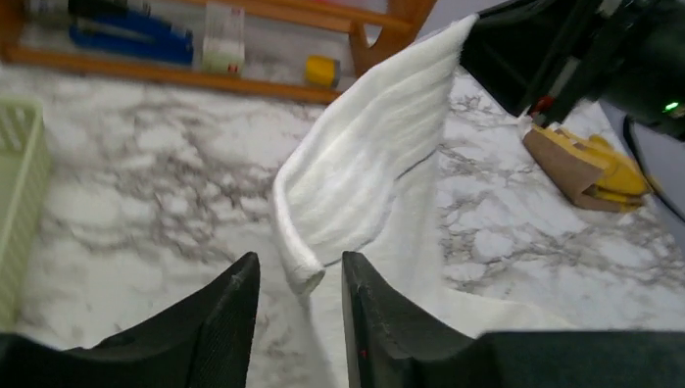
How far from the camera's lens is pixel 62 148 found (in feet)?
1.53

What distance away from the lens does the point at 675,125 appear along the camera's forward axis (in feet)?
0.72

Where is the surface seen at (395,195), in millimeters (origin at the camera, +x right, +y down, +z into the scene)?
(33, 1, 269)

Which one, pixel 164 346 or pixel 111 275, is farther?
pixel 111 275

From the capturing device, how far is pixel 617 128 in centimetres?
88.0

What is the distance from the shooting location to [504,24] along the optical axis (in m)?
0.26

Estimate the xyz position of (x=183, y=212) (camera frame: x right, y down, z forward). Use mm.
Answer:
(-182, 21, 476)

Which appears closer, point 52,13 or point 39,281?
point 39,281

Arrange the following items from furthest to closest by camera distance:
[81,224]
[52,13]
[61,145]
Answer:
1. [52,13]
2. [61,145]
3. [81,224]

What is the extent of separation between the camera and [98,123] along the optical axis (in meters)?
0.50

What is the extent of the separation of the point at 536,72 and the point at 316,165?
139mm

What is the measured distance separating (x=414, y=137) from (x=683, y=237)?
739 mm

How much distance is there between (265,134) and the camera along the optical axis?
57.4 centimetres

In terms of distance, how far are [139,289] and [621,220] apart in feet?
2.44

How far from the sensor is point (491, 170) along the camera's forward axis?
687mm

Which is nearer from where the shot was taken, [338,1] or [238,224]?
[238,224]

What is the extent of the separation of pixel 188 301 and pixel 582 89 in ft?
0.75

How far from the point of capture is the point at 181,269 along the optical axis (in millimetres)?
441

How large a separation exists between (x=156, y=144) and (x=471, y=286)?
1.436 ft

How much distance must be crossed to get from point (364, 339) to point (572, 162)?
722mm

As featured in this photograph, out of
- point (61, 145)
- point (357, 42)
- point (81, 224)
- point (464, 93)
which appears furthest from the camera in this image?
point (464, 93)

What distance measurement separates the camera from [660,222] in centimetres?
76.4

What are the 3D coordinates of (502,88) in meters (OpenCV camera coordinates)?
(0.102, -0.067, 0.278)
